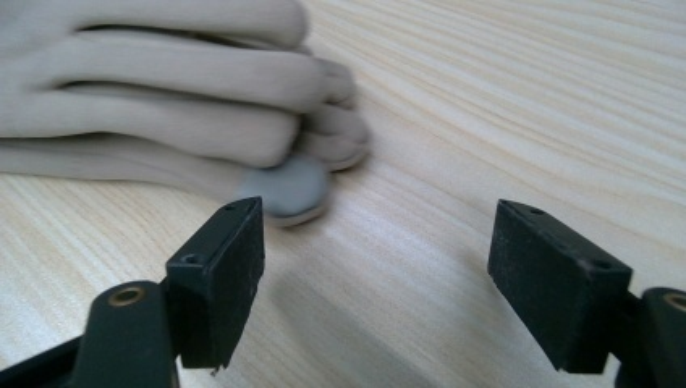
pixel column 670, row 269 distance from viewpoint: 0.110 m
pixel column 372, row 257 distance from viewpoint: 0.118 m
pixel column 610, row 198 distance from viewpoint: 0.122 m
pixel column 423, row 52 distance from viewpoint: 0.159 m
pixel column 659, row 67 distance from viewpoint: 0.147 m
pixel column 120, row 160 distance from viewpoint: 0.119 m
